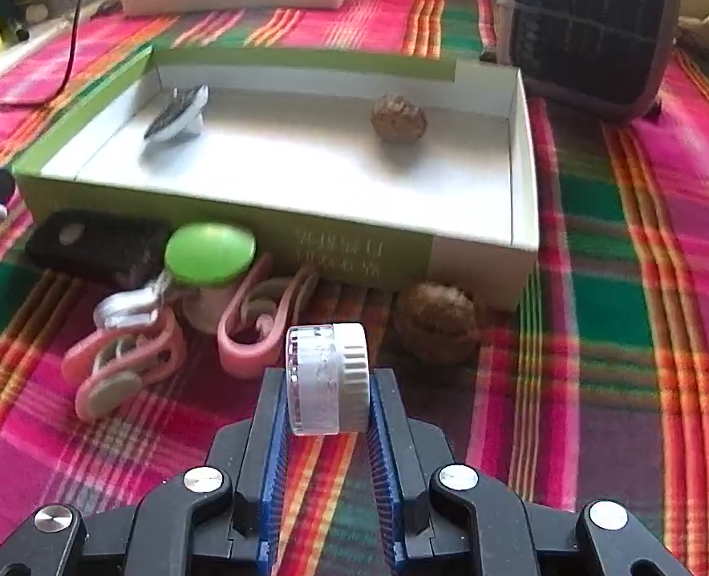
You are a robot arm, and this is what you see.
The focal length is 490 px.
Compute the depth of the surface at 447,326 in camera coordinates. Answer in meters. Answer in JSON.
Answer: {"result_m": 0.156}
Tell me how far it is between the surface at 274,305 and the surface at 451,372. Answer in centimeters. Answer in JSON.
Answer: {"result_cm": 6.6}
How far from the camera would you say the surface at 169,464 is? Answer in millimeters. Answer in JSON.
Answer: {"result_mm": 145}
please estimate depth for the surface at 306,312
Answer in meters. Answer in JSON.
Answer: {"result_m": 0.185}
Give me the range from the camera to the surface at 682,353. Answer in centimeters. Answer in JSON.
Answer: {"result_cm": 17.0}
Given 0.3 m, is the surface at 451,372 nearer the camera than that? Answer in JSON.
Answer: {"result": true}
